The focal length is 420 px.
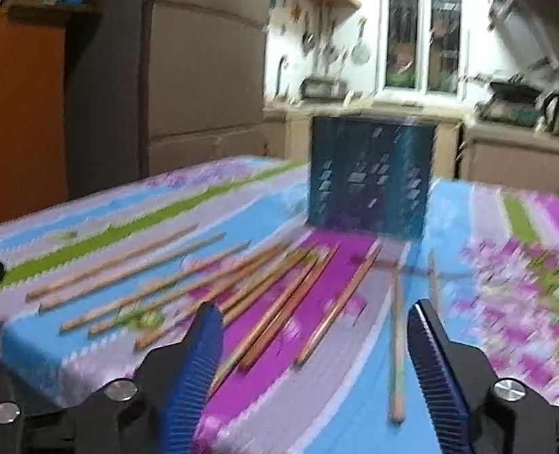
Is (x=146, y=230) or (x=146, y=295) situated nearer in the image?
(x=146, y=295)

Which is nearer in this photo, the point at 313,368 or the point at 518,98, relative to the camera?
the point at 313,368

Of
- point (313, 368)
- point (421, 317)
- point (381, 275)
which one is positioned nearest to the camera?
point (421, 317)

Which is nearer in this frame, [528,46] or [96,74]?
[96,74]

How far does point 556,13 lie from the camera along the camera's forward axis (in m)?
1.678

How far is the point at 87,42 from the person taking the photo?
1.029m

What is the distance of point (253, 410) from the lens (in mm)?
213

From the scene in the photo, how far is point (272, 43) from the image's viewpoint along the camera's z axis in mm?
2705

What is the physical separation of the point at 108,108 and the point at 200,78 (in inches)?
10.70

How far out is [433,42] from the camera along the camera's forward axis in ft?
10.526

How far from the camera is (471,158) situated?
1558 millimetres

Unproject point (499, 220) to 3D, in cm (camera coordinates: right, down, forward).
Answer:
(32.3, -0.6, 55.7)

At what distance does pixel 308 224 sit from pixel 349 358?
10.75 inches

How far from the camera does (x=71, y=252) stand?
0.411 m

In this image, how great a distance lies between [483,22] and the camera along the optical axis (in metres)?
2.917

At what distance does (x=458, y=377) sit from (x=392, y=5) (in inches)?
151.59

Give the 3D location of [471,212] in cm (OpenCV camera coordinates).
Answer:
(29.2, -2.0, 59.1)

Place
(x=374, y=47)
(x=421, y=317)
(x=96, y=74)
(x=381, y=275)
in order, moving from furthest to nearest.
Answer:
(x=374, y=47) → (x=96, y=74) → (x=381, y=275) → (x=421, y=317)

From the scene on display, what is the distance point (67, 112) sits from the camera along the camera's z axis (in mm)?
1138

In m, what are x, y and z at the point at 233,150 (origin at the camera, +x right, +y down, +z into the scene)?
(-0.148, -0.240, 1.309)

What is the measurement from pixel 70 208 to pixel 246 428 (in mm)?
479

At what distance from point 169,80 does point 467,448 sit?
3.535ft

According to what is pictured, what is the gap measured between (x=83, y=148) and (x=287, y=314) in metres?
1.055
